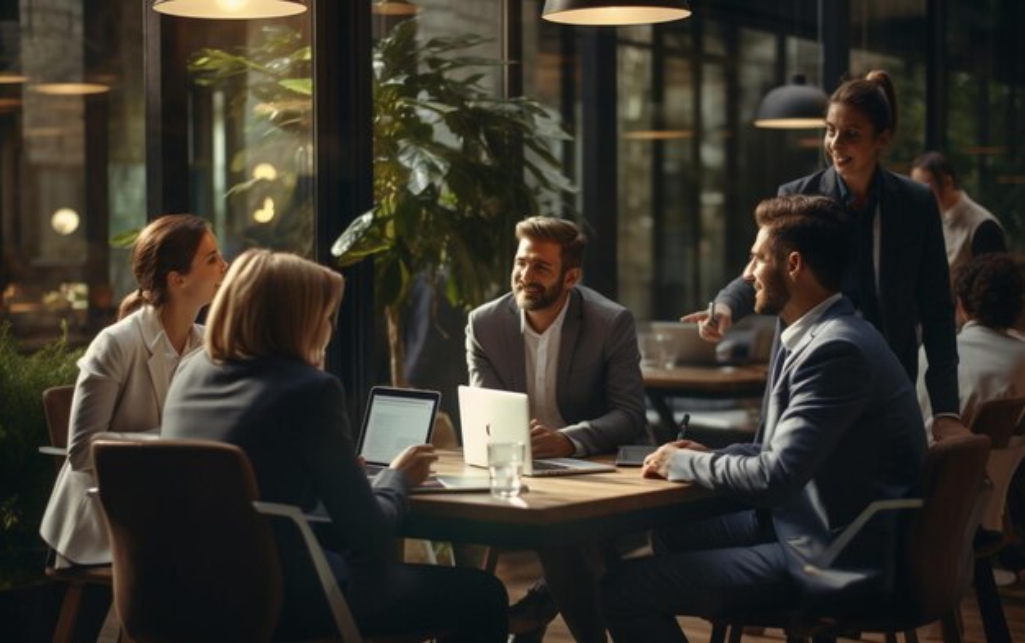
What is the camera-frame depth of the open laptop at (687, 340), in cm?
730.5
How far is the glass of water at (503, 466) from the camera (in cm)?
332.6
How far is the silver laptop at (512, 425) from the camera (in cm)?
375.0
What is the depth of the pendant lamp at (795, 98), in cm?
804.7
